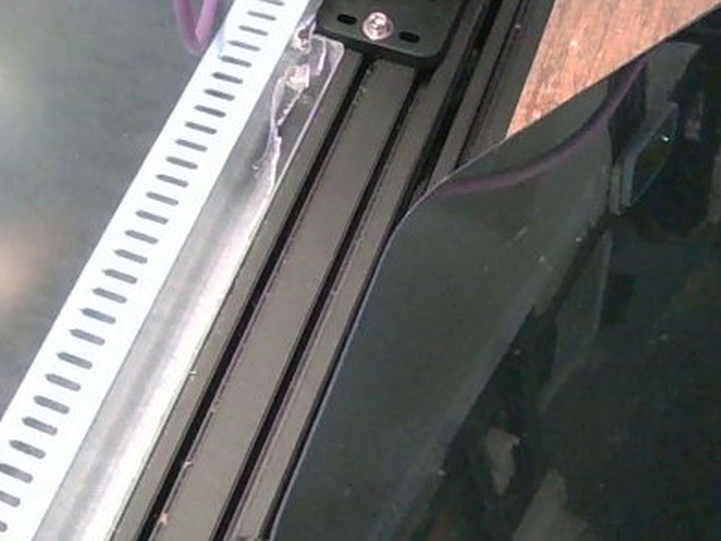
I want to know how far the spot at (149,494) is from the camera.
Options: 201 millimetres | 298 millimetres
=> 298 millimetres
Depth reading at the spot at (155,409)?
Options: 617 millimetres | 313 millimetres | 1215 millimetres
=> 313 millimetres
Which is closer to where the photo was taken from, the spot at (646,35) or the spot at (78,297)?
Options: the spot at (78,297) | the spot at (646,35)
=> the spot at (78,297)
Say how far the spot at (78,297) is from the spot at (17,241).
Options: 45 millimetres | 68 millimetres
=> 45 millimetres
